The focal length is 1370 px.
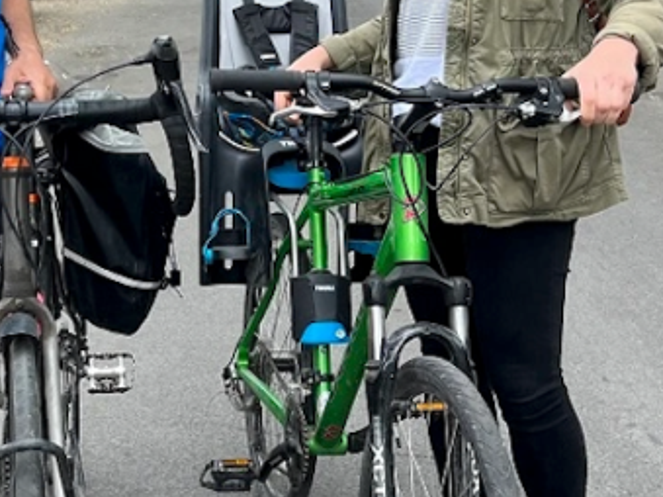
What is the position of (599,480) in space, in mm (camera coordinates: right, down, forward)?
(699, 606, 3766)

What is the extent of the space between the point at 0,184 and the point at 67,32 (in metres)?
12.7

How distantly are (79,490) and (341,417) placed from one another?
55cm

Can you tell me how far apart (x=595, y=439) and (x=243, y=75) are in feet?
6.33

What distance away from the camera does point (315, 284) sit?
8.78ft

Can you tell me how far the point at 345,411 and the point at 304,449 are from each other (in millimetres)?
296

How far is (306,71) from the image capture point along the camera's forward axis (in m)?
2.58

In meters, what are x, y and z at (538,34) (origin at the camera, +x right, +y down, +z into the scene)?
(0.39, -0.41, 2.61)

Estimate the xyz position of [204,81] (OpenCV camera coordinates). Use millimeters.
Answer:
(-286, -375, 3038)

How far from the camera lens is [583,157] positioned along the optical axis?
2616mm

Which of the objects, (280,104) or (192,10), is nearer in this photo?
(280,104)

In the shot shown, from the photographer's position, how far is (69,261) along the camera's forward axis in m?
2.79

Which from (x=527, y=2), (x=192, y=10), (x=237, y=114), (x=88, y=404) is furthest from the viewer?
(x=192, y=10)

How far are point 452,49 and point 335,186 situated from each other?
37 centimetres

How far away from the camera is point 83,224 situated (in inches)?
109

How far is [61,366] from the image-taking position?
102 inches

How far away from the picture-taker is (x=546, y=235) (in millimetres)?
2661

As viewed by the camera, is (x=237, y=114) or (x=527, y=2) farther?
(x=237, y=114)

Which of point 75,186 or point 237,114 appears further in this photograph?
point 237,114

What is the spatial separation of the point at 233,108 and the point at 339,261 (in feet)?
1.99

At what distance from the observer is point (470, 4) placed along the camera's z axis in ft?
8.61

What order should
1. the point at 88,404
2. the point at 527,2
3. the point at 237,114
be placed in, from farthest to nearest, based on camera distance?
1. the point at 88,404
2. the point at 237,114
3. the point at 527,2

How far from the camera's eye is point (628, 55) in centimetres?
234
